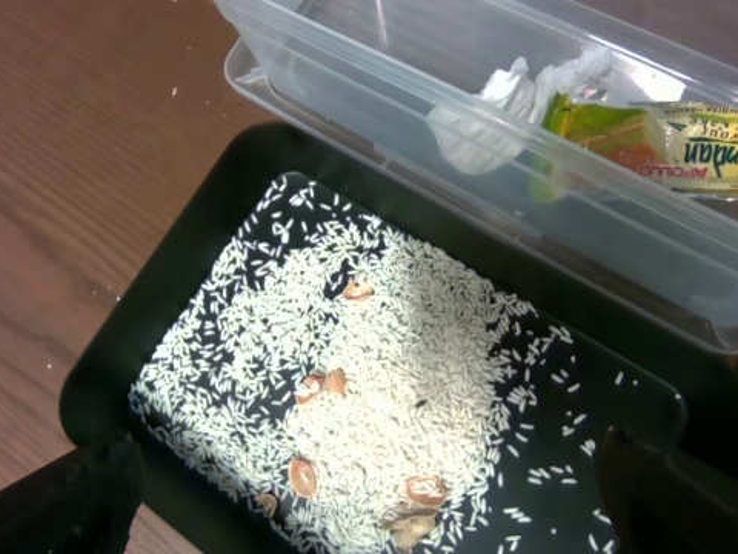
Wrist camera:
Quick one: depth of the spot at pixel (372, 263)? Around 272 millimetres
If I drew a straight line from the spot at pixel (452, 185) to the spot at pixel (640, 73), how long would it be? Around 125 millimetres
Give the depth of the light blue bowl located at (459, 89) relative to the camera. Can't see any light blue bowl
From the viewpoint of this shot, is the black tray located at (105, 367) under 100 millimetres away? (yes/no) No
